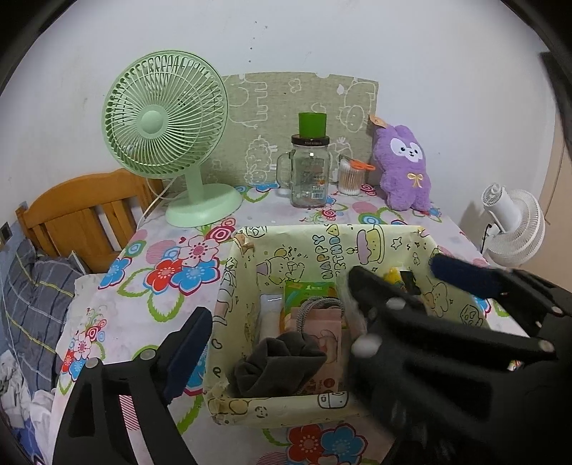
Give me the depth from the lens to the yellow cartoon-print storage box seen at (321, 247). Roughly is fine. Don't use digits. Twenty-one centimetres.
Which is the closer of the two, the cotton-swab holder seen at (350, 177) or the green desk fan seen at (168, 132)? The green desk fan.
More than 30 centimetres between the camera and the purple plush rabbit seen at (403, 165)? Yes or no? Yes.
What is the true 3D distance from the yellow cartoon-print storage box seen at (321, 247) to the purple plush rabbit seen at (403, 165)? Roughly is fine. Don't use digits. Thirty-five centimetres.
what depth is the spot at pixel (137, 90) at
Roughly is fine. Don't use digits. Nineteen centimetres.
